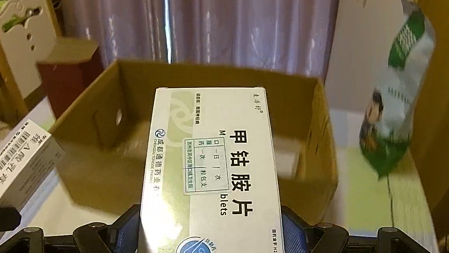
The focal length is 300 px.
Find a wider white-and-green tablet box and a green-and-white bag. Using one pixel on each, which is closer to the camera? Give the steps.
Wider white-and-green tablet box: at (212, 183), depth ≈ 13.6 cm
Green-and-white bag: at (397, 100), depth ≈ 35.9 cm
Depths: 13.6 < 35.9
Answer: wider white-and-green tablet box
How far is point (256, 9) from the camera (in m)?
1.290
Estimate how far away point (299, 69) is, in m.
1.397
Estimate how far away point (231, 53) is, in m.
1.472
